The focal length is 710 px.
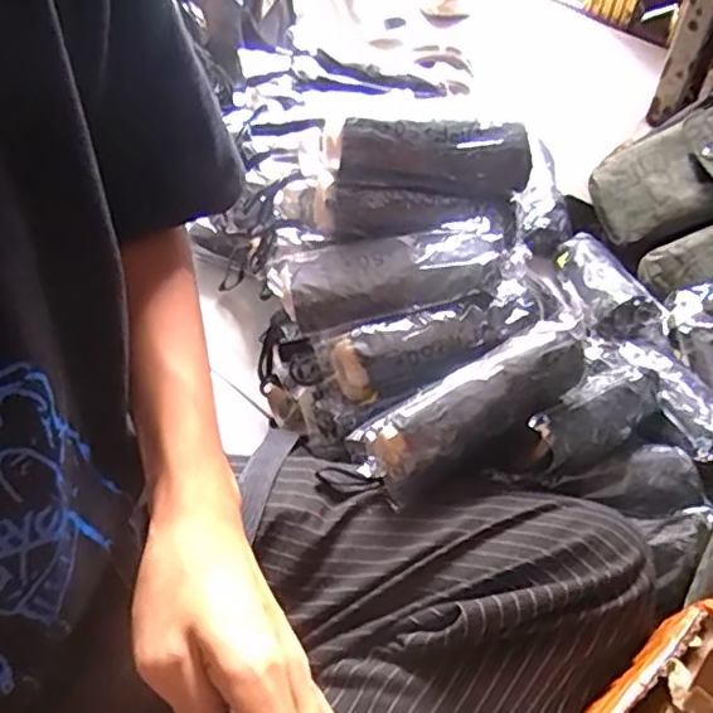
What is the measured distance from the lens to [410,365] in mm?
546

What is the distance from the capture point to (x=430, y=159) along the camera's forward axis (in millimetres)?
567

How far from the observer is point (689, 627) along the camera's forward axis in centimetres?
40.4

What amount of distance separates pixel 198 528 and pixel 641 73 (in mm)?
1130

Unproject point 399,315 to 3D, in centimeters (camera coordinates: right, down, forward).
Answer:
(3.4, -3.2, 55.4)

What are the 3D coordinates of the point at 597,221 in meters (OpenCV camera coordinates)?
(0.278, -0.156, 0.815)

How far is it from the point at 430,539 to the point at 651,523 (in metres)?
0.202

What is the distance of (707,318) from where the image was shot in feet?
2.233

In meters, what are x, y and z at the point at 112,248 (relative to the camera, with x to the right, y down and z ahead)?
(-0.101, -0.045, 0.294)

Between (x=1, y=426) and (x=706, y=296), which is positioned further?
(x=706, y=296)

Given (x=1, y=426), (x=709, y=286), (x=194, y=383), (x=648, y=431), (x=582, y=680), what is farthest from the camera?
(x=709, y=286)

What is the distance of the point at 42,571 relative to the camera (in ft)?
0.945

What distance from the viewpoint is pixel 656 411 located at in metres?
0.618

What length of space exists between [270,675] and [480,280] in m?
0.362

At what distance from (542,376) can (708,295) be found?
29.0cm

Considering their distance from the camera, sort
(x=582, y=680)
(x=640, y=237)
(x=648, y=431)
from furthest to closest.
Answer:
(x=640, y=237), (x=648, y=431), (x=582, y=680)

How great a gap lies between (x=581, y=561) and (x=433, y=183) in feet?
1.016

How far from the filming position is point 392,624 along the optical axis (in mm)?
445

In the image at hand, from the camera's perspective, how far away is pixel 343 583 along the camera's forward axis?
470 millimetres

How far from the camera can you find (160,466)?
1.089 feet

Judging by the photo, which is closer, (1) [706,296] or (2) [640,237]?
(1) [706,296]

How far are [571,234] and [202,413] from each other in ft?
1.972

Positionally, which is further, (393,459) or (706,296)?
(706,296)
